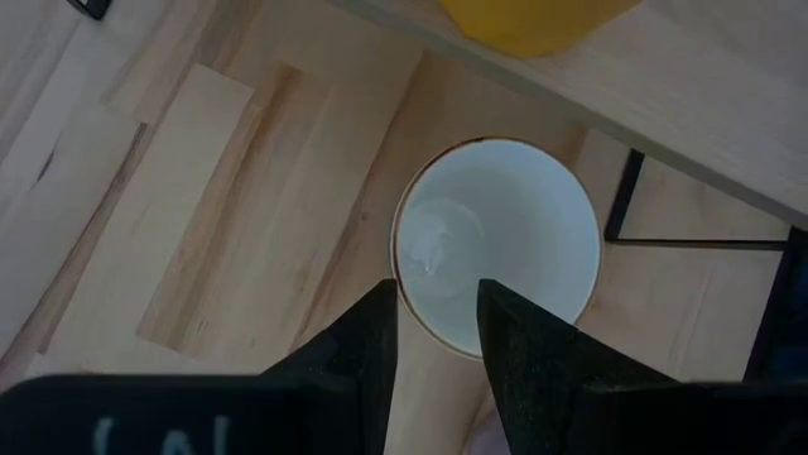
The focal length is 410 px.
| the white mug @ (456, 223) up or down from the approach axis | down |
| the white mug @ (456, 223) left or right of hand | right |
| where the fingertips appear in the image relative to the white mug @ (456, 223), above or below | below |
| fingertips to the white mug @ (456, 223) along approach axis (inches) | 6.8 |
